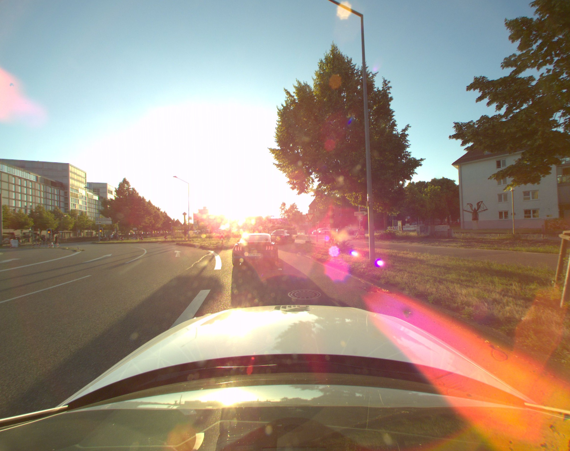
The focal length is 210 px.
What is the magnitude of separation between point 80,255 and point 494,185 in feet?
171

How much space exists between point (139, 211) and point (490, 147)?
63.9 meters

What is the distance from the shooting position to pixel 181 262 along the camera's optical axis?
10383mm

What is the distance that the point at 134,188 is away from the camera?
53.8 meters

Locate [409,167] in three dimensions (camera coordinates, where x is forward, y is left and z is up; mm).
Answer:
(10122, -5700, 2644)

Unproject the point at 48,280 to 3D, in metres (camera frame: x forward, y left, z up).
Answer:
(6.85, 7.73, -1.79)

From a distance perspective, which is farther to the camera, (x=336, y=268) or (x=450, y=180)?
(x=450, y=180)

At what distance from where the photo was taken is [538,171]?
4.19m

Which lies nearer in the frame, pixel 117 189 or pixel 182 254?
pixel 182 254

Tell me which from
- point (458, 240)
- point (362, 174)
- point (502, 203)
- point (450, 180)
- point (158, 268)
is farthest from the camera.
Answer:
point (450, 180)

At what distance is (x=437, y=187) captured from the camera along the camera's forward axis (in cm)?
6684

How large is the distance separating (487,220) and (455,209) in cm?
4801

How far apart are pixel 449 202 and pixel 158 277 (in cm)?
8836

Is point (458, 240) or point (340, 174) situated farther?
point (458, 240)

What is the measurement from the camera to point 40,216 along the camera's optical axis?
74610 mm

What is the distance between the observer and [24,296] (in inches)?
204

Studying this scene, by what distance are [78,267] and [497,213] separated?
49.6 m

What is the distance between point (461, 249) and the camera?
11005mm

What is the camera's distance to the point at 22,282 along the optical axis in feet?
21.7

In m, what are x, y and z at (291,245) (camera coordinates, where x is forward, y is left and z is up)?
(19.28, -0.25, -1.93)

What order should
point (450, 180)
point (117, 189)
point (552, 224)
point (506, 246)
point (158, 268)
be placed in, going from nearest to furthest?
point (158, 268)
point (506, 246)
point (552, 224)
point (117, 189)
point (450, 180)

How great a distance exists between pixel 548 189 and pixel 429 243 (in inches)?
1228

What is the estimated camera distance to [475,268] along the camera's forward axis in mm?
6451
